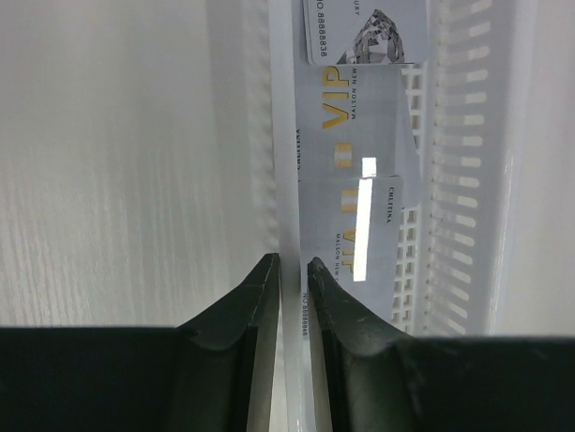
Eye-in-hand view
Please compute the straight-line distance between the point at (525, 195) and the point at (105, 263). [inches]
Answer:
~9 inches.
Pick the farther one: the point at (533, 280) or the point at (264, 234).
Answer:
The point at (533, 280).
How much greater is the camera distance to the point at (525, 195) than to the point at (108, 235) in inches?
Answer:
~2 inches.
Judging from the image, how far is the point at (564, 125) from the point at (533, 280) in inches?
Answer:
~4 inches.
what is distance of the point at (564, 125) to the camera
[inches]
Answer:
~8 inches.
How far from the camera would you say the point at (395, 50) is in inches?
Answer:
~6 inches.
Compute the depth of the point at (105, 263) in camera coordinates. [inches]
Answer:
~6 inches.
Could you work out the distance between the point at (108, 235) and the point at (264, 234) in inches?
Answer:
~3 inches.
